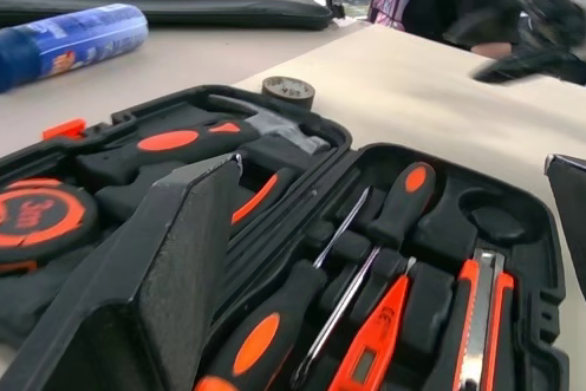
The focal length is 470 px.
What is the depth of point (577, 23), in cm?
38.8
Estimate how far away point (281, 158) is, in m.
0.311
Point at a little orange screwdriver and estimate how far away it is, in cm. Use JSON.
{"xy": [359, 378], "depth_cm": 18.3}
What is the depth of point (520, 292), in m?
0.245
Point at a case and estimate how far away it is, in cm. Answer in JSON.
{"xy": [170, 274], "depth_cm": 6.7}
